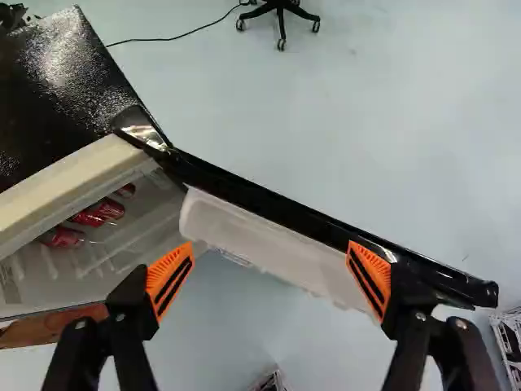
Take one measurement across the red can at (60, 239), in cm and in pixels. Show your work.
Physical span: about 6.1 cm
Edges: (60, 248), (62, 226)
Span in the image = sqrt((62 - 60)^2 + (248 - 226)^2) = 22 px
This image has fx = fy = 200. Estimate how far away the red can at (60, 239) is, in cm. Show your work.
Distance from the camera = focal length * physical span / span in the image = 200 * 6.1 / 22 = 55.5 cm
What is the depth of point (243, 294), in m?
0.94
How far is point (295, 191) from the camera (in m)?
1.14
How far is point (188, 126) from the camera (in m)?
1.24
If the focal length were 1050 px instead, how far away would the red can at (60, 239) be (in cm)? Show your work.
Distance from the camera = focal length * physical span / span in the image = 1050 * 6.1 / 22 = 291.1 cm
